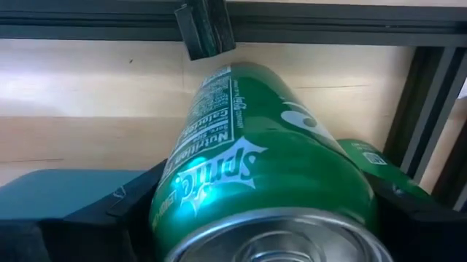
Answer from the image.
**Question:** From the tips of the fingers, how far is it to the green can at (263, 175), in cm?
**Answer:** around 5.5 centimeters

